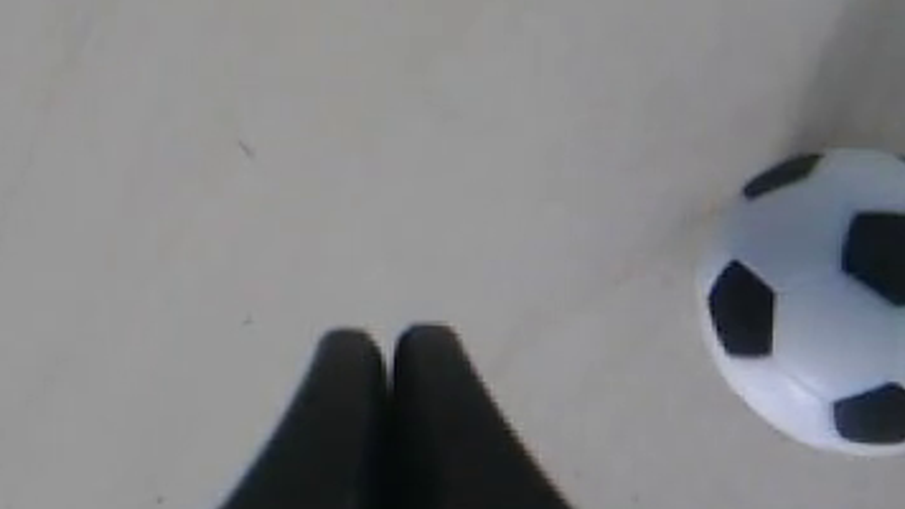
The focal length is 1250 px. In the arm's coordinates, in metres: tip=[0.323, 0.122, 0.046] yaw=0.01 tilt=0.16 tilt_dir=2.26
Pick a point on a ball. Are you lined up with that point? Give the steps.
Ball: pixel (860, 299)
Going straight down, the gripper lands at: (427, 232)
Gap right in the picture ≈ 0.048 m
Gap up in the picture ≈ 0.008 m (measured in the arm's xy plane; from this camera angle, the point appears below the landing spot)
Picture right, in the arm's axes = (cos(yaw), sin(yaw)) = (cos(0.01), sin(0.01)) = (1.000, 0.010)
Picture up, in the arm's axes = (-sin(yaw), cos(yaw)) = (-0.010, 1.000)
Move = gap right × picture right + gap up × picture up = 0.048 × (1.000, 0.010) + 0.008 × (-0.010, 1.000) = (0.048, 0.008) m
Goal = tip + move = (0.323, 0.122) + (0.048, 0.008) = (0.371, 0.130) m
Length of the move = √(0.048² + 0.008²) = 0.049 m
Lined up (within 0.02 m)? 0.049 ≥ 0.02, so no
